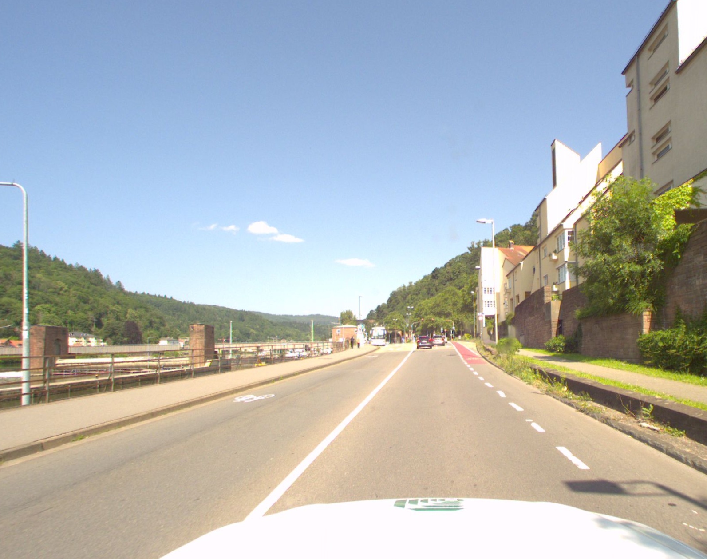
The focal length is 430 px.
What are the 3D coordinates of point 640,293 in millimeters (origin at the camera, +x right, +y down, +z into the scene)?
(10873, 452, 14839)

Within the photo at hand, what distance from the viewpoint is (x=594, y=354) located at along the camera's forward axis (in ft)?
60.3

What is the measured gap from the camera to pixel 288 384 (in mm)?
15731

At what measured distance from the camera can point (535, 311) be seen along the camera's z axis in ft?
98.5

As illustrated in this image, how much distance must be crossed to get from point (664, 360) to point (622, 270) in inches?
135

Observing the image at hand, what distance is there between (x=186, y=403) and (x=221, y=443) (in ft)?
15.9

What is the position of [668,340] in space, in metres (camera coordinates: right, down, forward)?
(9.83, 1.83, 11.94)

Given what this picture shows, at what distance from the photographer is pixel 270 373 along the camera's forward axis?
1922 centimetres

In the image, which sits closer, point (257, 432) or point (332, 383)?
point (257, 432)

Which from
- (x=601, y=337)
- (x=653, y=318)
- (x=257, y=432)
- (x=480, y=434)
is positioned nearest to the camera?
(x=480, y=434)

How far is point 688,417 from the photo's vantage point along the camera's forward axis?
5.10 metres

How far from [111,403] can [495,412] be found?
29.1 feet

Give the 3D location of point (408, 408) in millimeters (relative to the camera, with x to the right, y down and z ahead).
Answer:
(1199, 2762, 8986)

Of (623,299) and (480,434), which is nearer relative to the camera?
(480,434)

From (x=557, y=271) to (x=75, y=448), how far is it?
36.2m

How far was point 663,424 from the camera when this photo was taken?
562 cm

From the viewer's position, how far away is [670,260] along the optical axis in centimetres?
1341

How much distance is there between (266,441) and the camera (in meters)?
6.63

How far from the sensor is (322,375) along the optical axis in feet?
62.1

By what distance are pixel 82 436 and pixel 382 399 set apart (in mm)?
5773

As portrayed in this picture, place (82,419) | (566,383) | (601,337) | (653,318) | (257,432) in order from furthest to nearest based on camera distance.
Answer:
(601,337) > (653,318) > (566,383) > (82,419) > (257,432)

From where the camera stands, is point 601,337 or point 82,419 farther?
point 601,337

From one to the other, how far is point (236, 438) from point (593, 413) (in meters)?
6.30
